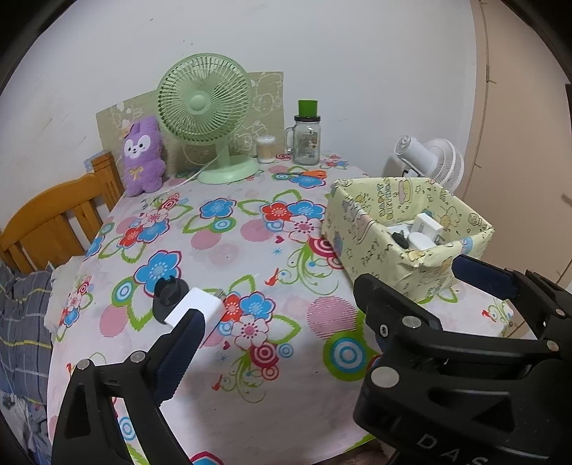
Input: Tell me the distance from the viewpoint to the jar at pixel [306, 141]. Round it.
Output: 21 in
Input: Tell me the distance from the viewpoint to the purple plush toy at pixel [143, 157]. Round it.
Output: 18 in
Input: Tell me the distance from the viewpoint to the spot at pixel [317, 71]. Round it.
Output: 21 in
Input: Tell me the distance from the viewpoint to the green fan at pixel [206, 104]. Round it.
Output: 14 in
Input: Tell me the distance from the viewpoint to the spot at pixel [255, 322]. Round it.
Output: 9 in
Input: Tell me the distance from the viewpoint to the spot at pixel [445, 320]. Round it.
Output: 9 in
